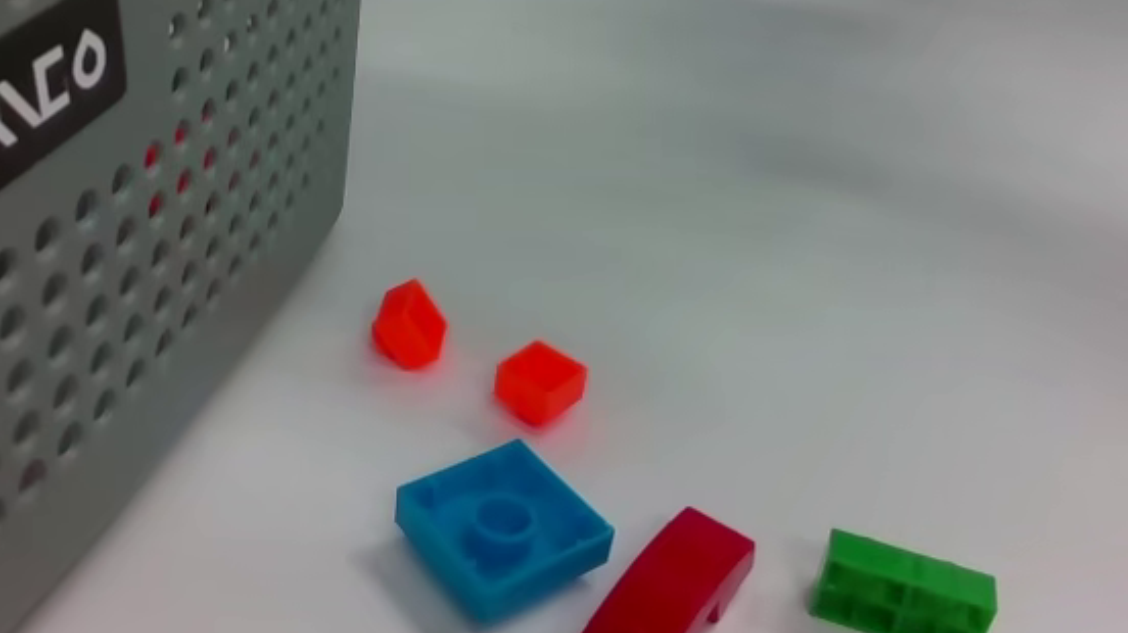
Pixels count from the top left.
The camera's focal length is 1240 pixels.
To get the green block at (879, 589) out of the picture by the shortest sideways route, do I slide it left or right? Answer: right
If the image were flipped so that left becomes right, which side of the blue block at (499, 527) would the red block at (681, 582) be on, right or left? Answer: left
